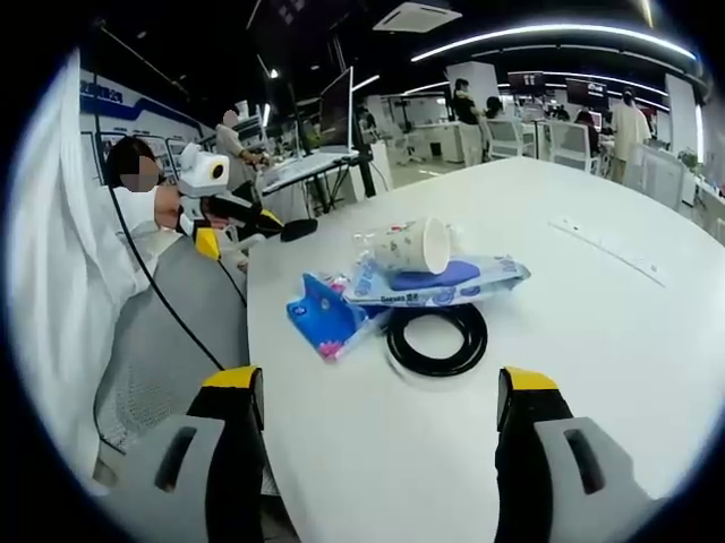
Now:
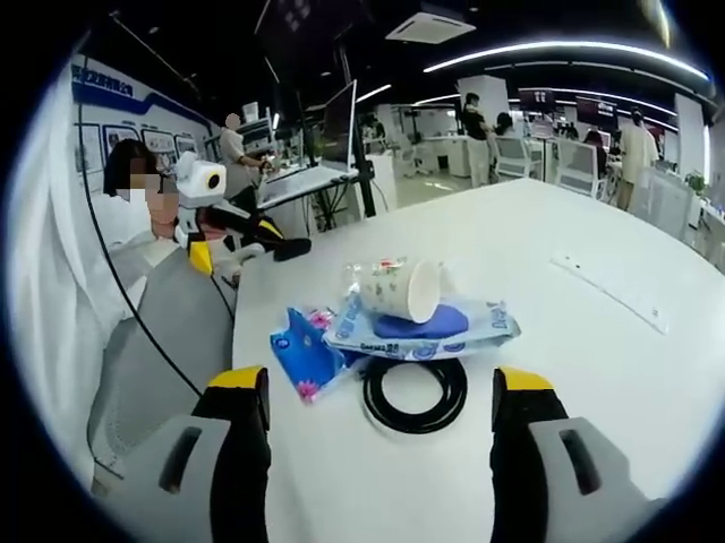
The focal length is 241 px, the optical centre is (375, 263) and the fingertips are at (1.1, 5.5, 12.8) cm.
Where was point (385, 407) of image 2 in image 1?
[411, 354]
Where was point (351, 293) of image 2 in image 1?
[364, 258]
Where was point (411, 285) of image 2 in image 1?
[425, 237]
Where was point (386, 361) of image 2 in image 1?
[407, 311]
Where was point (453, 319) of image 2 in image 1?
[466, 270]
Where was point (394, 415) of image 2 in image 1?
[420, 361]
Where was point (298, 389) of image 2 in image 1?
[319, 351]
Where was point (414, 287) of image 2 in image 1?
[427, 239]
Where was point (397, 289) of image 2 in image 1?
[412, 242]
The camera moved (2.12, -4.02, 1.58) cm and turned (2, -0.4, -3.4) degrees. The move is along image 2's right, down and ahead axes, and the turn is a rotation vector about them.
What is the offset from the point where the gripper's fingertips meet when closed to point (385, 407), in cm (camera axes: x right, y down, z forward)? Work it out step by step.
Same point in image 1: (411, 354)
Lens distortion: too large to triangulate
Estimated depth ≈ 20.6 cm
Right of the camera ≈ 1.0 cm
Down from the camera ≈ 14.3 cm
From the fingertips = (right, down, depth) − fingertips = (1.0, 14.3, 20.6) − (1.1, 5.5, 12.8) = (-0.1, 8.8, 7.8) cm
Is that point where the fingertips would close? no
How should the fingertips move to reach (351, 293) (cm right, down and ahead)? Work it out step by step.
Same point in image 1: (364, 258)
Lens distortion: small
Corrected for the turn = (364, 258) rotated by (-2, 0.4, 3.4) degrees = (366, 266)
Parallax in y = 266 − 293 = -27 px
Pixels from centre = 266 − 263 = 3 px
Depth = (focal length × move down − pixels from centre × move ahead) / parallax = (241 × (-4.02) − 3 × 1.58) / (-27) = (-968.82 − 4.74) / (-27) = -973.56 / (-27) = 36.1 cm
Right of the camera = (x − centre x) × depth / focal length = (351 − 375) × 36.1 / 241 = -3.6 cm
Down from the camera = (y − centre y) × depth / focal length = (293 − 263) × 36.1 / 241 = 4.5 cm
From the fingertips = (right, down, depth) − fingertips = (-3.6, 4.5, 36.1) − (1.1, 5.5, 12.8) = (-4.7, -1.0, 23.3) cm
Is that point where the fingertips would close? no
